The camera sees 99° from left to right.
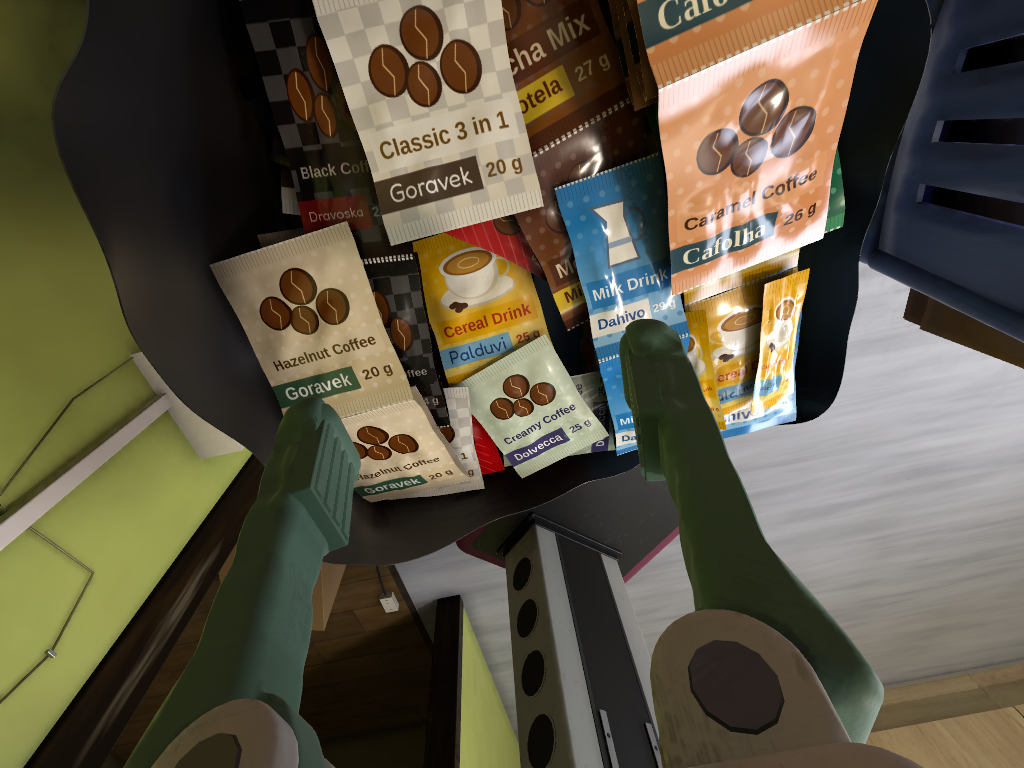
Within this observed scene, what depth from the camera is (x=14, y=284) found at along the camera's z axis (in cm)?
28.4

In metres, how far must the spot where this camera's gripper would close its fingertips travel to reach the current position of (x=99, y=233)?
0.140

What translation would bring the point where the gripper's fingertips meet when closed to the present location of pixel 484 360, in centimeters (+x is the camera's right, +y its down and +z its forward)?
(-0.9, -2.1, 15.3)

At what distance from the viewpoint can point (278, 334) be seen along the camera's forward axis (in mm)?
241

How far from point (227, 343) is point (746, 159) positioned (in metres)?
0.277

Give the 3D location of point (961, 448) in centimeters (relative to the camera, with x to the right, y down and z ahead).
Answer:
(117.2, 16.8, 114.1)

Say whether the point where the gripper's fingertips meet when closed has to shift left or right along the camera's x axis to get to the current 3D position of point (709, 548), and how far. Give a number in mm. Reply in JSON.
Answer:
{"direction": "right", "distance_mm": 39}

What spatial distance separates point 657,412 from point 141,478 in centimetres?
41.5

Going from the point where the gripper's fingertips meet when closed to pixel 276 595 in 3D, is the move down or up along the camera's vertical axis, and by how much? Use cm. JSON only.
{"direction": "down", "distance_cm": 3.4}

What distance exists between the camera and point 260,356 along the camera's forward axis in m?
0.248

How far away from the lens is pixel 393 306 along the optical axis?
247 mm

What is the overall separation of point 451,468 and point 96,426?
0.261 meters

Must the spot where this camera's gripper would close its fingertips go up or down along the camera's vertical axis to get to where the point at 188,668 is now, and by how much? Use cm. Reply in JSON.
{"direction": "down", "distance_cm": 4.0}

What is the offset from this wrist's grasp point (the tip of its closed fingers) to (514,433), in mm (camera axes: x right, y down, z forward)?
(11, 30, 175)

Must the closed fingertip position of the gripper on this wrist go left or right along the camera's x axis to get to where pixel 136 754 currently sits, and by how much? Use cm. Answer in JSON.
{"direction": "left", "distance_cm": 4.2}

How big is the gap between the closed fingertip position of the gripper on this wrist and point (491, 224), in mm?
147

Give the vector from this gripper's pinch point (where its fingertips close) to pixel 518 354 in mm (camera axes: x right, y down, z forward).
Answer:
(13, -24, 147)

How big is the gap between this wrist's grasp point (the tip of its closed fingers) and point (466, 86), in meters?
0.143

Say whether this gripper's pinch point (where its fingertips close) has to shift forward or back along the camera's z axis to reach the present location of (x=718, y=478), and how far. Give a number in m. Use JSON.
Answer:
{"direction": "back", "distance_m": 0.059}

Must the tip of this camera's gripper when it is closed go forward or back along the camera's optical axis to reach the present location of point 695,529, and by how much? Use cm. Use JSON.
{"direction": "back", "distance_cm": 6.5}
